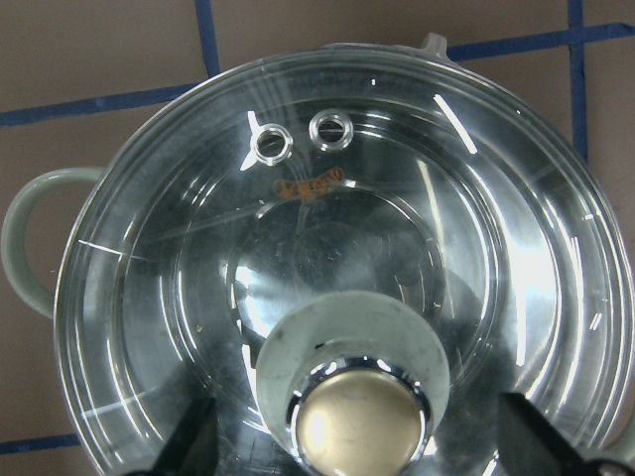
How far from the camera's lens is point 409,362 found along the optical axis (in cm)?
14.9

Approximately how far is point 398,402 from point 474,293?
0.16 meters

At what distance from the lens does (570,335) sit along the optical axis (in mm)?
210

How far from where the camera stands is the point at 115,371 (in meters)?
0.21

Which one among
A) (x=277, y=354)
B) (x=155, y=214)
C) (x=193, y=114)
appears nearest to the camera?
(x=277, y=354)

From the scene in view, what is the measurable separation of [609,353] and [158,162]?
209mm

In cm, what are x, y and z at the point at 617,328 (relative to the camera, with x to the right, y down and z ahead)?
(12.5, 4.0, 19.5)

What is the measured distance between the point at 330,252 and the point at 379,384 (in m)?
0.15

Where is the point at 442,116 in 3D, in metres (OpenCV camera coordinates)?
(0.050, -0.050, 0.194)

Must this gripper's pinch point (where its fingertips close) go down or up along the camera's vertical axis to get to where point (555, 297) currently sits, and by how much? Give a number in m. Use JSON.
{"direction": "up", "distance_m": 0.030}

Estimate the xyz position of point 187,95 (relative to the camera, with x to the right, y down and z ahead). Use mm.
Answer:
(-52, -53, 175)

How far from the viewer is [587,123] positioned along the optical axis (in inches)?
12.20

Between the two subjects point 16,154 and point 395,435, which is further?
point 16,154

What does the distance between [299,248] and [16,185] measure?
0.20 metres

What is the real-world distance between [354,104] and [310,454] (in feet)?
0.44

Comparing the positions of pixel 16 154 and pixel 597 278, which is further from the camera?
pixel 16 154

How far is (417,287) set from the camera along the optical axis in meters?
0.29

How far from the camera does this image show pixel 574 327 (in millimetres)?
207

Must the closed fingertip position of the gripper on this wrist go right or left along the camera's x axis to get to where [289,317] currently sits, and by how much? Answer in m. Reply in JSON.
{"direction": "left", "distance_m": 0.023}

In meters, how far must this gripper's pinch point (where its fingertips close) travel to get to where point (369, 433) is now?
0.02

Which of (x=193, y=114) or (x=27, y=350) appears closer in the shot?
(x=193, y=114)

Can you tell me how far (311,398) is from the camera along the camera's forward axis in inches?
5.34

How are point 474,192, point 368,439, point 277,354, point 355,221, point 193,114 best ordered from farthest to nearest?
point 355,221 > point 474,192 > point 193,114 > point 277,354 > point 368,439

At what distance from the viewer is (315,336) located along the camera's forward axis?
0.15 meters

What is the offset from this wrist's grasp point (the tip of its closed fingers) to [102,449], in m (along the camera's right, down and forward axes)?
(-0.105, 0.032, 0.036)

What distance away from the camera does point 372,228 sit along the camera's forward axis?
28.1cm

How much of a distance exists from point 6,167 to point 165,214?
17.6cm
